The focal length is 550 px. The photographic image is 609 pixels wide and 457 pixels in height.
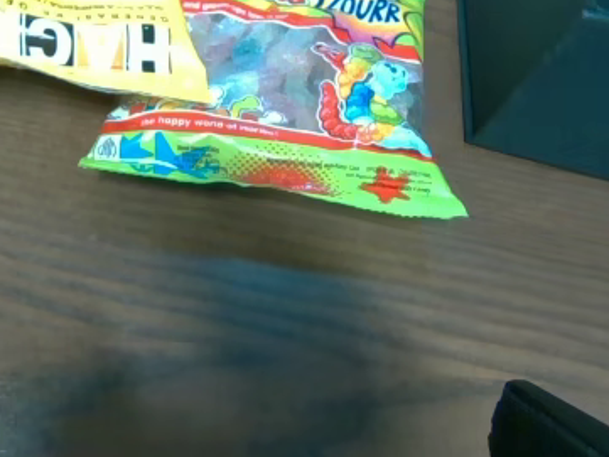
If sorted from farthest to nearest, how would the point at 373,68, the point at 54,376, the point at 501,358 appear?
the point at 373,68 → the point at 501,358 → the point at 54,376

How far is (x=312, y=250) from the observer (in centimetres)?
21.9

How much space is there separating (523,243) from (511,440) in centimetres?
16.9

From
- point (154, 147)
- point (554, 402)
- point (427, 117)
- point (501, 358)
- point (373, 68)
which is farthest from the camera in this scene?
point (427, 117)

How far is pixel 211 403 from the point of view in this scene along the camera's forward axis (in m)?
0.18

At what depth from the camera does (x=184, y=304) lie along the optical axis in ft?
0.63

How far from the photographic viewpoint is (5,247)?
0.604 ft

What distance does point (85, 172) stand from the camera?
207mm

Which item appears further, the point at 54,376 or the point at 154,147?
the point at 154,147

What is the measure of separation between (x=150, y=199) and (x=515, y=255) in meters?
0.15

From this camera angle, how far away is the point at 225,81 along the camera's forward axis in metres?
0.22

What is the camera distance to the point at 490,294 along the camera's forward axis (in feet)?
0.76

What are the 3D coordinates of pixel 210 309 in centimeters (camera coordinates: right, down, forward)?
(-3.4, 2.9, 19.5)

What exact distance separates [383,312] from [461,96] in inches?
5.13

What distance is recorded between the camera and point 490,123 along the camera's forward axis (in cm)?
25.7

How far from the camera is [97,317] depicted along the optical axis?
182mm

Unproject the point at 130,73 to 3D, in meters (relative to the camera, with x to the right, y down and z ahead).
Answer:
(-0.066, -0.059, 0.200)

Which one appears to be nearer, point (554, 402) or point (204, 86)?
point (554, 402)

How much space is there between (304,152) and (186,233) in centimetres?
5.4

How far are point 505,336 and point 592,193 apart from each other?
9.8 centimetres

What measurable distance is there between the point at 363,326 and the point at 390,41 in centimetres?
13.6

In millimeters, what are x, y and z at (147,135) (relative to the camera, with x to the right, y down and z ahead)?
(-57, -34, 194)

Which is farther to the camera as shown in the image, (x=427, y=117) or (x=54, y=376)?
(x=427, y=117)
